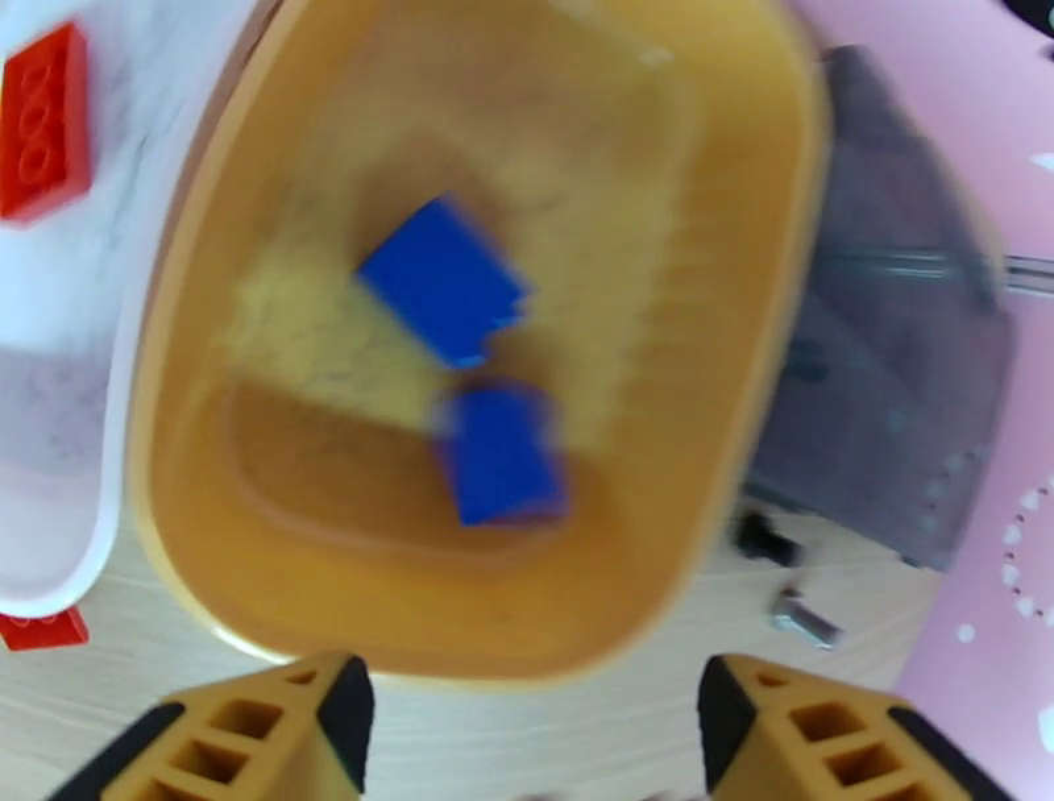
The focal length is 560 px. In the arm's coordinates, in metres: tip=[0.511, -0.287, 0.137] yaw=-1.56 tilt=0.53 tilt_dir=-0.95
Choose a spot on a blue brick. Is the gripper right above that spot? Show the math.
Blue brick: pixel (436, 273)
Where the gripper would land: (399, 500)
Error right in the image ≈ 0.005 m
Error up in the image ≈ 0.074 m
Image right, in the arm's axes = (cos(yaw), sin(yaw)) = (cos(-1.56), sin(-1.56)) = (0.011, -1.000)
Image up, in the arm's axes = (-sin(yaw), cos(yaw)) = (1.000, 0.011)
Move = error right × image right + error up × image up = 0.005 × (0.011, -1.000) + 0.074 × (1.000, 0.011) = (0.074, -0.004) m
New position = tip + move = (0.511, -0.287) + (0.074, -0.004) = (0.585, -0.291) m
Length of the move = √(0.074² + (-0.004)²) = 0.074 m
Lined up (within 0.02 m)? 0.074 ≥ 0.02, so no
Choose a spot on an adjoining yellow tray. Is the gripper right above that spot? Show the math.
Adjoining yellow tray: pixel (631, 145)
Where the gripper would land: (399, 500)
Error right in the image ≈ 0.088 m
Error up in the image ≈ 0.130 m
Image right, in the arm's axes = (cos(yaw), sin(yaw)) = (cos(-1.56), sin(-1.56)) = (0.011, -1.000)
Image up, in the arm's axes = (-sin(yaw), cos(yaw)) = (1.000, 0.011)
Move = error right × image right + error up × image up = 0.088 × (0.011, -1.000) + 0.130 × (1.000, 0.011) = (0.131, -0.087) m
New position = tip + move = (0.511, -0.287) + (0.131, -0.087) = (0.642, -0.374) m
Length of the move = √(0.131² + (-0.087)²) = 0.157 m
Lined up (within 0.02 m)? 0.157 ≥ 0.02, so no
